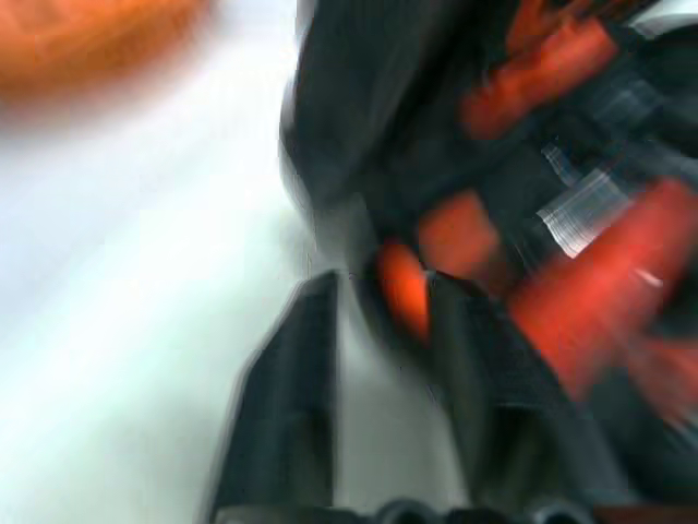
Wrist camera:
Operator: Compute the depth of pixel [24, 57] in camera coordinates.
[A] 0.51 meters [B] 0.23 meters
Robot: B
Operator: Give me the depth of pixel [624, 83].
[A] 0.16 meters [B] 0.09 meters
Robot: A
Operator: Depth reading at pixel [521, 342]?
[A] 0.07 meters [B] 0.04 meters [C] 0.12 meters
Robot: A
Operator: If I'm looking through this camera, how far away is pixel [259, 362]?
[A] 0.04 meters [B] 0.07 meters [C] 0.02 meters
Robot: B
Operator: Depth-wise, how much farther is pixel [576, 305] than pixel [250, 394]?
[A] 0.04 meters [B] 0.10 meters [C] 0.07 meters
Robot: A
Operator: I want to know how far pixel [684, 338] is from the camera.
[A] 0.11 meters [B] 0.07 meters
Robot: A
